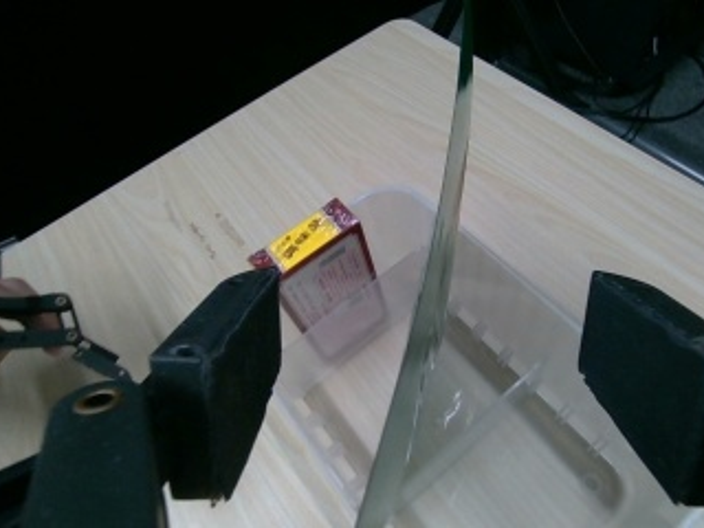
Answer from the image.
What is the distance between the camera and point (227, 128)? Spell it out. fifty-two centimetres
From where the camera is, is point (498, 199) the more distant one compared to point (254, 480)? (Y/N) Y
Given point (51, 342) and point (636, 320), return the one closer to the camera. point (636, 320)
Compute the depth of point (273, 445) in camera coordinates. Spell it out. thirty-three centimetres
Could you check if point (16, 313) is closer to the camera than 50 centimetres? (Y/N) Y
